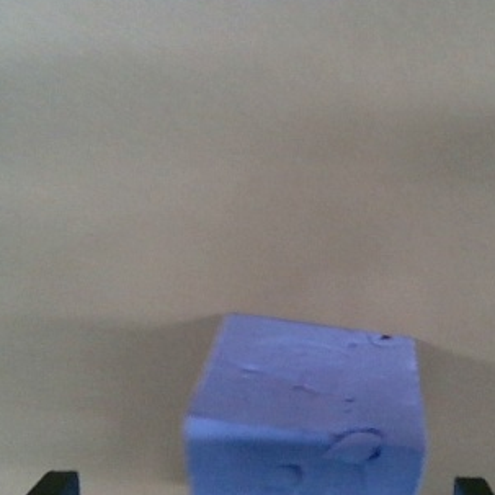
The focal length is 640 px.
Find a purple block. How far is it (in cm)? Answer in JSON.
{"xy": [303, 476], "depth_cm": 15.9}
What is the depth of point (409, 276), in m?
0.198
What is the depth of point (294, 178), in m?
0.187
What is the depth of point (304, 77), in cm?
17.4
